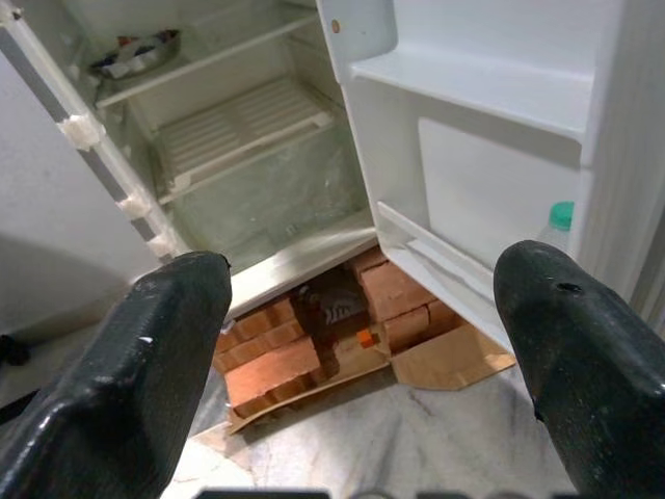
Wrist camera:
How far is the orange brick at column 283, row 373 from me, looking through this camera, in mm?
around 903 millimetres
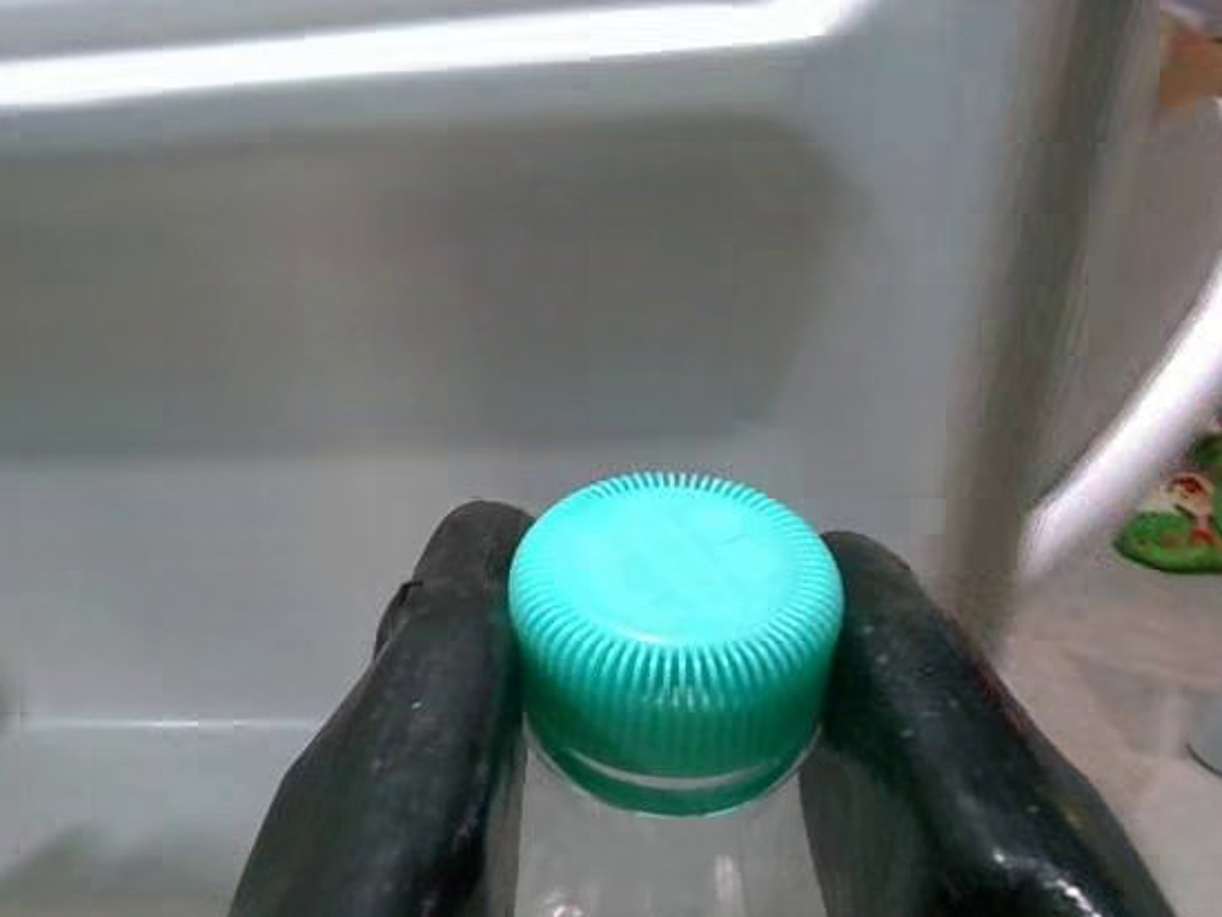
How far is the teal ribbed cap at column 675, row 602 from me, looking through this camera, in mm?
around 76 millimetres
